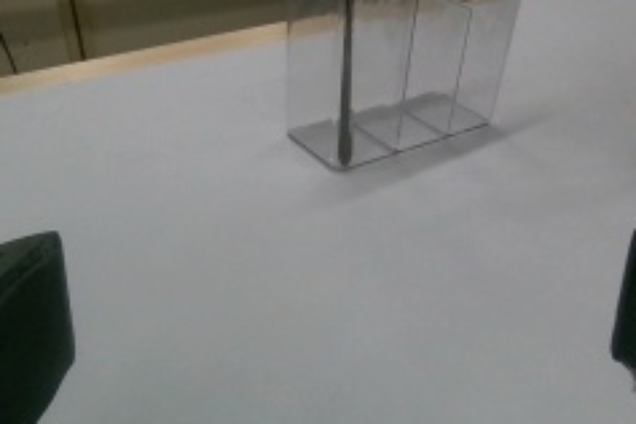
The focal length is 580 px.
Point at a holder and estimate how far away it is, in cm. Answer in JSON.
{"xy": [401, 36], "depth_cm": 29.8}
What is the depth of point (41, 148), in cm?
35.0
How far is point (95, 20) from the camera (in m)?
1.47
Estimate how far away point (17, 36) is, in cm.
136.9
